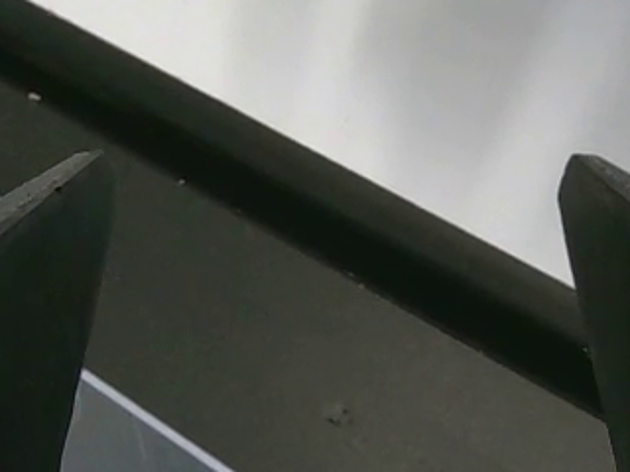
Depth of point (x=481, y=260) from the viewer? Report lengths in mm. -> Around 235 mm.
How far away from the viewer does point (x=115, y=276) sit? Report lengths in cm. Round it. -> Estimated at 31 cm.
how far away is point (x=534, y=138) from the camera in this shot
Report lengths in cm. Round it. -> About 21 cm.
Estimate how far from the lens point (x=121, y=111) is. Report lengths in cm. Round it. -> I'd say 29 cm.
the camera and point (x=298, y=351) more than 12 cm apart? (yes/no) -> Yes.
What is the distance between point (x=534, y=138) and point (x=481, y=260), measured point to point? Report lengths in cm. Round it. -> Around 4 cm, point to point.
